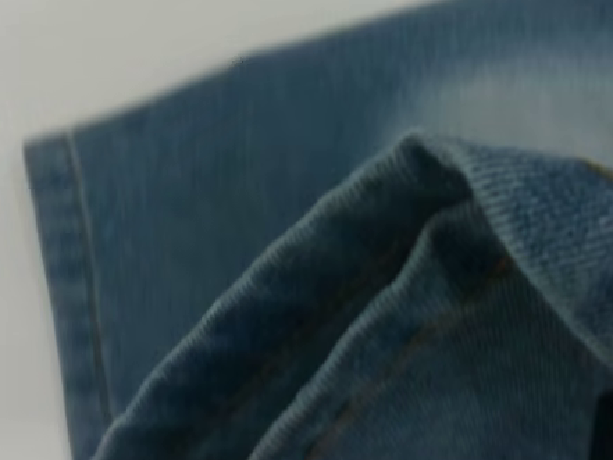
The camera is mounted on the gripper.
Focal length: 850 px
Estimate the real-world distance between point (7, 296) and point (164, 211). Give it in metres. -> About 0.063m.
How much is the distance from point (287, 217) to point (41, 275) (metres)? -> About 0.091m.
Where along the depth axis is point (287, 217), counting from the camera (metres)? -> About 0.315m.
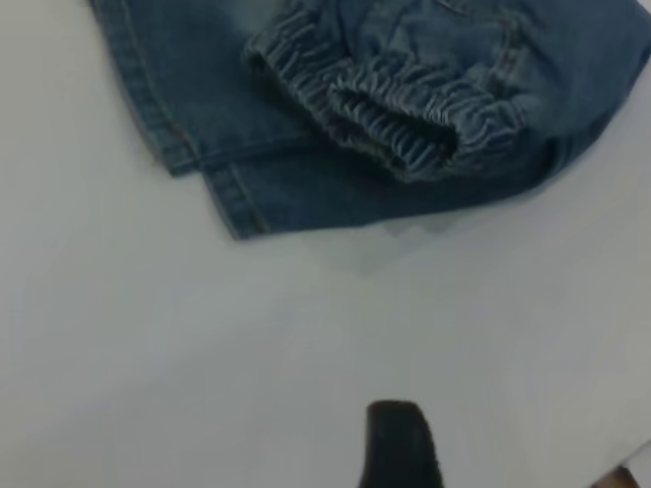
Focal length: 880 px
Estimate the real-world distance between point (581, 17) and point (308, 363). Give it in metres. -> About 0.252m.
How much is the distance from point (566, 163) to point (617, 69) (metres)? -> About 0.060m.
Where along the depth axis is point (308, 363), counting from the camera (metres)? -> About 0.457m.
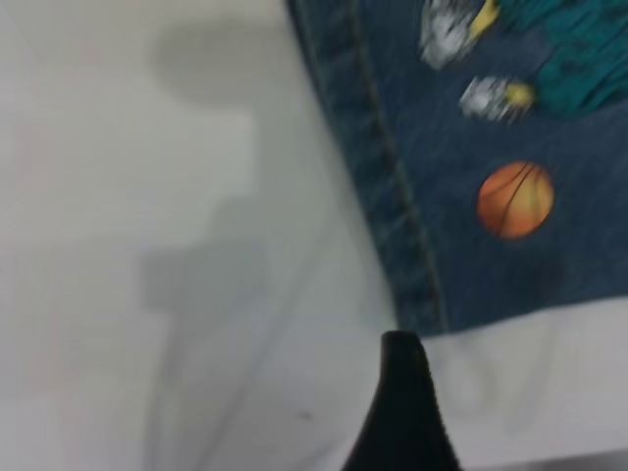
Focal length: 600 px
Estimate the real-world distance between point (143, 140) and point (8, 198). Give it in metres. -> About 0.051m.
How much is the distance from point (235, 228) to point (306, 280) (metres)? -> About 0.034m.
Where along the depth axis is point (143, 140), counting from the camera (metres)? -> About 0.214m.
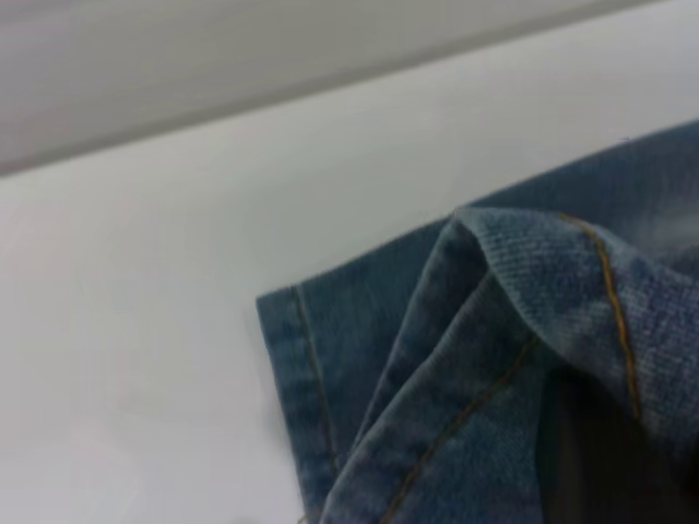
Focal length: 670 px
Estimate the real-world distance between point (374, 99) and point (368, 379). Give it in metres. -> About 0.128m.
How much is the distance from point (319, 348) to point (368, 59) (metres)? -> About 0.151m.
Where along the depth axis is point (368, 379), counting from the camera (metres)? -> About 0.253m.
